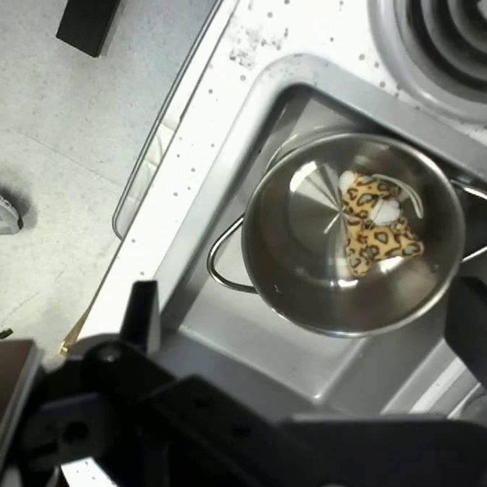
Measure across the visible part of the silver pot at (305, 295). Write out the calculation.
Real span ≈ 12.5 cm
Edges: (241, 235), (466, 235)
Span in pixels = 466 − 241 = 225 px
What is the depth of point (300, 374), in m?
0.404
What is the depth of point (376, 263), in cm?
33.2
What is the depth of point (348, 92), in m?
0.283
